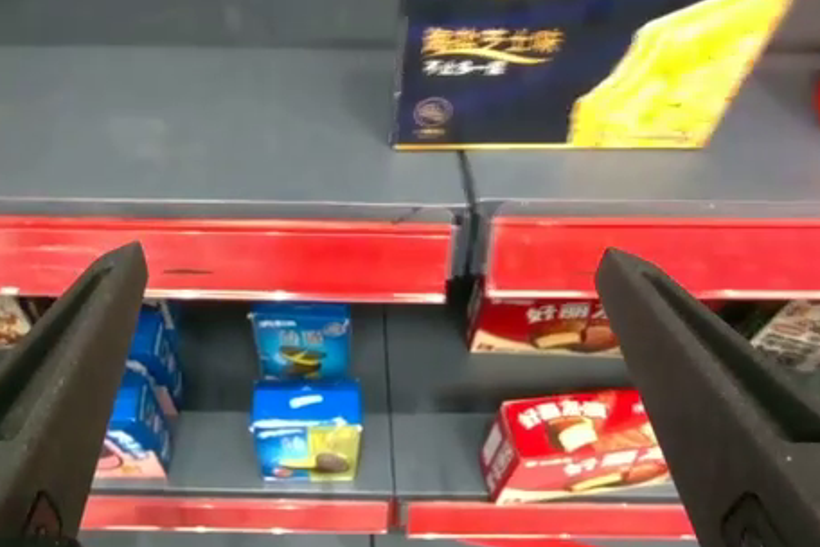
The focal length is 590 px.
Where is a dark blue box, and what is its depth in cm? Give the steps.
Pixel: (588, 49)
Opposite edges: (400, 53), (759, 53)
Size in pixels = 759 − 400 = 359 px
True size ≈ 15.3 cm
Depth = focal length × true size ÷ size in pixels = 590 × 15.3 ÷ 359 = 25.1 cm
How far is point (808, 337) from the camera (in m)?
0.625
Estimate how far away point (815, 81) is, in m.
0.326
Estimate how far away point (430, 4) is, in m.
0.239
